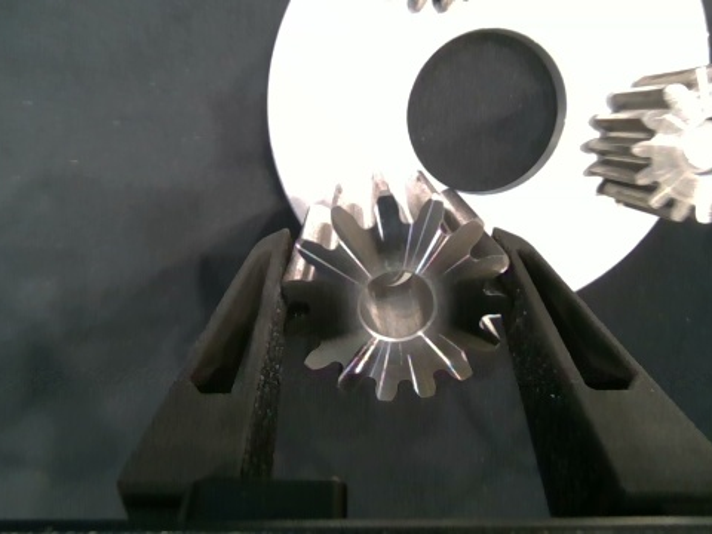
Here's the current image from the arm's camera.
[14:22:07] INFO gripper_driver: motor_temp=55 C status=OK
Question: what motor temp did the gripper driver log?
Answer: 55 C

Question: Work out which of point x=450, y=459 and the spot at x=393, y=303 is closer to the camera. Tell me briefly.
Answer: The spot at x=393, y=303, I think.

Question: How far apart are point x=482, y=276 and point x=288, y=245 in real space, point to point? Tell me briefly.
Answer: ~4.5 centimeters

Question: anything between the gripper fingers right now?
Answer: Yes, a shiny metal gear with a hole through its center is between the two fingers.

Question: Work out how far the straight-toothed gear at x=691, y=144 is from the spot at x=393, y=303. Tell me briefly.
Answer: approx 9.1 centimeters

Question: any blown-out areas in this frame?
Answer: Yes, the pale round part near the top is overexposed to nearly pure white.

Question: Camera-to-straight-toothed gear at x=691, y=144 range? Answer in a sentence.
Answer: Its depth is about 12.7 centimeters.

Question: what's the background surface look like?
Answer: It's a plain, dark grey, mostly flat surface.

